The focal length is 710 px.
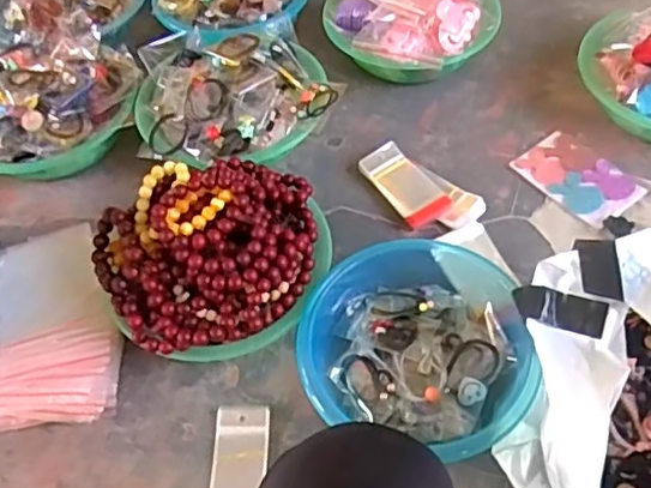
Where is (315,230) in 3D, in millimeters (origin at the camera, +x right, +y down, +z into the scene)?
(-10, -14, 754)

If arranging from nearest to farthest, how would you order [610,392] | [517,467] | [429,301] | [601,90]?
[610,392] → [517,467] → [429,301] → [601,90]

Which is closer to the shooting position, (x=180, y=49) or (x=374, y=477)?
(x=374, y=477)

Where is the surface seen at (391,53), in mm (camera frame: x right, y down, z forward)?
(87, -251, 922)

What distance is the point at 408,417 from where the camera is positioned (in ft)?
2.175

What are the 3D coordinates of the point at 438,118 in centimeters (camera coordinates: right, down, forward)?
(15.2, -16.9, 94.4)

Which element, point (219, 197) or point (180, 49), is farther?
point (180, 49)

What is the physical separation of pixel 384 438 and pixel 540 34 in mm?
779

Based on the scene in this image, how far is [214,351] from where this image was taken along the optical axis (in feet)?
2.272

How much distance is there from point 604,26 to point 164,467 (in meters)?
0.765

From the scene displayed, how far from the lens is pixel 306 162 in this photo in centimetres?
91.5

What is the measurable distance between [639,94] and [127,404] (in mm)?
686

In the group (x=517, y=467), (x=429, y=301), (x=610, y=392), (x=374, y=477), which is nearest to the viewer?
(x=374, y=477)

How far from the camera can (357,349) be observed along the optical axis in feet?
2.346

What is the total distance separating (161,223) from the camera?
0.694 meters

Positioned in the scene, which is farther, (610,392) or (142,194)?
(142,194)

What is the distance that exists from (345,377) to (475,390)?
12.5cm

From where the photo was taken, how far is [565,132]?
3.005 ft

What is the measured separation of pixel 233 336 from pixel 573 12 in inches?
29.75

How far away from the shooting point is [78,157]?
2.923 feet

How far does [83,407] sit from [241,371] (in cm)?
15.9

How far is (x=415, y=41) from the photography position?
91.9 cm

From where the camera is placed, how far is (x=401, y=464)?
1.453 ft
